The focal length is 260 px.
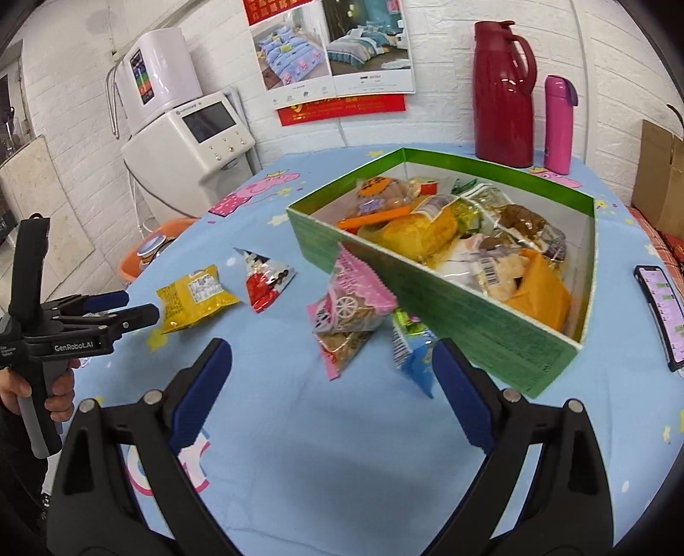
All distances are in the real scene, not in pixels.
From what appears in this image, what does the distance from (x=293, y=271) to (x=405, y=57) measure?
20.62 inches

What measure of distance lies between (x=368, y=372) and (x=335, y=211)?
0.20 metres

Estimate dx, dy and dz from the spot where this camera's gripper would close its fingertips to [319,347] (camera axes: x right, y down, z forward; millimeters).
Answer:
(-10, 29, 83)

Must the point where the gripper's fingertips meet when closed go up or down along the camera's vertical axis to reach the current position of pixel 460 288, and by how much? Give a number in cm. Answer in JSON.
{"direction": "up", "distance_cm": 2.5}

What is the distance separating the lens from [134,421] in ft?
0.17

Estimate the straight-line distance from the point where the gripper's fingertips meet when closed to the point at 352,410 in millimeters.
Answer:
73

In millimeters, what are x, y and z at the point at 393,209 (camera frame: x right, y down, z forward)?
(54, -51, 217)

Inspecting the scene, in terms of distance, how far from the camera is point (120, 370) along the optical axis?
234 mm

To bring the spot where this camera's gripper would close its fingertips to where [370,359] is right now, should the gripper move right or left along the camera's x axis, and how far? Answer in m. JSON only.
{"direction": "right", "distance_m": 0.030}

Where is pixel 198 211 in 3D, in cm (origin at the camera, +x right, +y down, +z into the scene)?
(-40.2, -17.3, 71.9)

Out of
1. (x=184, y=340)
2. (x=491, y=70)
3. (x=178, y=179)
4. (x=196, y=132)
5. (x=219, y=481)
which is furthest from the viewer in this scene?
(x=178, y=179)

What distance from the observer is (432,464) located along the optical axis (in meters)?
0.12

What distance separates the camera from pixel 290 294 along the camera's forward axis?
10.66 inches

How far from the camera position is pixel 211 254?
0.38 m

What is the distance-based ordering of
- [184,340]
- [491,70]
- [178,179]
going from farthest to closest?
1. [178,179]
2. [491,70]
3. [184,340]

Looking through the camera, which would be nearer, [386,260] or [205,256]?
[386,260]

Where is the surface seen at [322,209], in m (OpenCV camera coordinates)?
(-0.009, -0.068, 0.298)

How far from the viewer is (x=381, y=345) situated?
0.20 metres

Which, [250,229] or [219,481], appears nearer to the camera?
[219,481]

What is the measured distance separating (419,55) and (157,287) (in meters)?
0.70

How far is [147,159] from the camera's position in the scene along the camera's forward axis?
0.64m

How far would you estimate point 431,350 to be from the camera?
0.15m

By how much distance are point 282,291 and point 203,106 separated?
0.65 metres

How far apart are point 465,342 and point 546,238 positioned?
5.38 inches

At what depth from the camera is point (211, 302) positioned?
0.26 m

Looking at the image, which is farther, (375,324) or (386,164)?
(386,164)

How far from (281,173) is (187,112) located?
33.0cm
